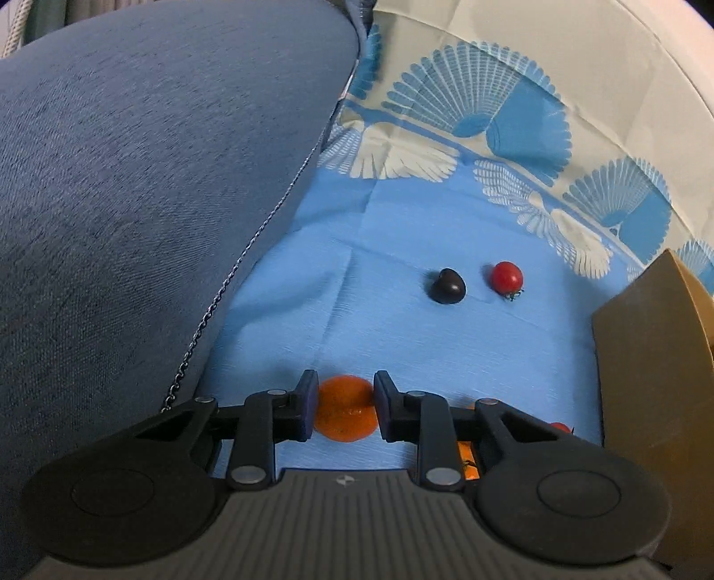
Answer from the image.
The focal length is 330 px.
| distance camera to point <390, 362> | 0.223 m. |
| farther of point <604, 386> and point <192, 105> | Point <604, 386>. |
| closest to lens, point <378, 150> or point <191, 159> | Point <191, 159>. |
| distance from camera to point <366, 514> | 0.050 m. |
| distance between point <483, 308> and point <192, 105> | 0.264 m. |
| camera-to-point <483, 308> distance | 0.277 m. |
